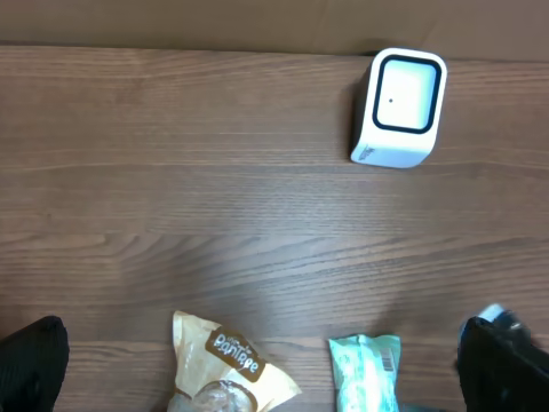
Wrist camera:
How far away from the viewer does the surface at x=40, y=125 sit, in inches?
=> 18.2 in
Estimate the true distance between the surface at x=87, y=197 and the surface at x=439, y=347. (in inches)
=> 18.5 in
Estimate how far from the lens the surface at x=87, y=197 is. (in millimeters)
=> 450 mm
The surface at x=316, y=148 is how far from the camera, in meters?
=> 0.492 m
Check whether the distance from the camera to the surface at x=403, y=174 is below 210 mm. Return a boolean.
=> False
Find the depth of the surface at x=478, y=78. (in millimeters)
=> 536 mm
